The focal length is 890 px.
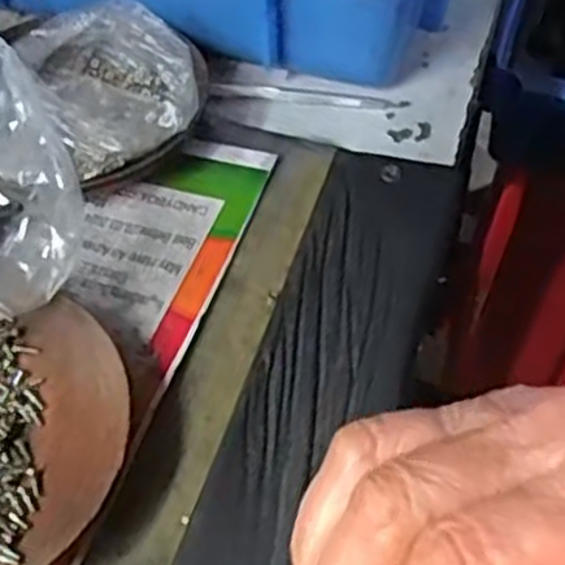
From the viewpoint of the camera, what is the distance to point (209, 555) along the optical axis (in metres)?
0.25

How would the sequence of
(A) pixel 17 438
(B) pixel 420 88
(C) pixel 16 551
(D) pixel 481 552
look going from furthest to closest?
(B) pixel 420 88 > (A) pixel 17 438 > (C) pixel 16 551 > (D) pixel 481 552

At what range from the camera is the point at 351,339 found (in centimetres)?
30.4

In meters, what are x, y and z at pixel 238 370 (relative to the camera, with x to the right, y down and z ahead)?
(-0.016, 0.030, 0.306)

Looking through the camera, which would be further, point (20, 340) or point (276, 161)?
point (276, 161)

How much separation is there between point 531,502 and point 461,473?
0.050 feet

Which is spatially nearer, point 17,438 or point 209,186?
point 17,438

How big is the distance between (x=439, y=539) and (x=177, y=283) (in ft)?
0.56

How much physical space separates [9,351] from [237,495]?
0.309 ft

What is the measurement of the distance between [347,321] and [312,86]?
135mm

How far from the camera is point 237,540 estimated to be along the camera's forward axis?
0.26 metres

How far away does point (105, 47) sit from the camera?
1.234ft

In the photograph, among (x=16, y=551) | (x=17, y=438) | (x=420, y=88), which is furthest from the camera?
(x=420, y=88)

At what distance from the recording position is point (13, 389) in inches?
11.39

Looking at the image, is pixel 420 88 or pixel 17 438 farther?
pixel 420 88

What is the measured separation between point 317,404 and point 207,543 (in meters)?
0.06

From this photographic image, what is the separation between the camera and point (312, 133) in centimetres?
38.4

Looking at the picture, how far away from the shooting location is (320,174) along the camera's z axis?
36.2 cm

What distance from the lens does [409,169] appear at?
0.35m

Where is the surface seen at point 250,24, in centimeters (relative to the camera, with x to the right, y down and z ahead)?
(-1.4, -11.3, 38.4)

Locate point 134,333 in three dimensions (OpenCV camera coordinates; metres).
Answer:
(-0.053, 0.018, 0.312)

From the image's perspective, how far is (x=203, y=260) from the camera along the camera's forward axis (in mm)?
333
